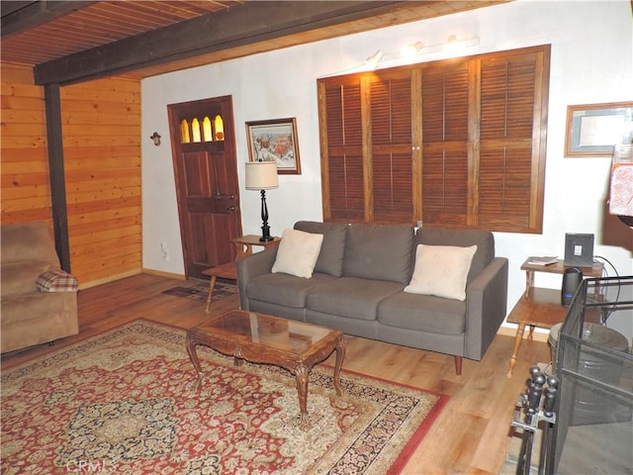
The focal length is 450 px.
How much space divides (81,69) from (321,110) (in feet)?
7.37

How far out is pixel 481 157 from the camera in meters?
3.42

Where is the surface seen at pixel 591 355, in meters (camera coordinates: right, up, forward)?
(0.94, -0.40, 1.54)

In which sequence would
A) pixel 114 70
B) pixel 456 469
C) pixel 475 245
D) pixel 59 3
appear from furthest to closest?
pixel 114 70, pixel 475 245, pixel 59 3, pixel 456 469

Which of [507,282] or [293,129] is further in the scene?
[293,129]

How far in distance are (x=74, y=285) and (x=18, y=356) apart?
0.66 meters

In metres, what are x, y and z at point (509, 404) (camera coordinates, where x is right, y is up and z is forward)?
(1.11, -0.96, 2.58)

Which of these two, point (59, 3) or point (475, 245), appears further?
point (475, 245)

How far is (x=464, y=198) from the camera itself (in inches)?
139

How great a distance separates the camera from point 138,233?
5.86 metres

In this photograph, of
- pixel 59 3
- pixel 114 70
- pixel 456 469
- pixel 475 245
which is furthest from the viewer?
pixel 114 70

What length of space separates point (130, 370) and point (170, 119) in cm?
317

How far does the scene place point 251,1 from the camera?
279cm

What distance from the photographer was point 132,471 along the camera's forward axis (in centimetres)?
214

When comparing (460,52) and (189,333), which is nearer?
(189,333)

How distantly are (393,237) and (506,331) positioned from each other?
3.78ft

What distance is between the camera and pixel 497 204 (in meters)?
3.42

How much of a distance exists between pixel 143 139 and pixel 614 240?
510 cm

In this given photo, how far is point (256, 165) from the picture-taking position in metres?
4.16

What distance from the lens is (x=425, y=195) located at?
12.2ft

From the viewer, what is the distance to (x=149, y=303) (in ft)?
15.4

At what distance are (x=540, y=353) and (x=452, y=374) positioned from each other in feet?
2.42

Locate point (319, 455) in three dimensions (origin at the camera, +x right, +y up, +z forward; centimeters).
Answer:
(2, -107, 220)
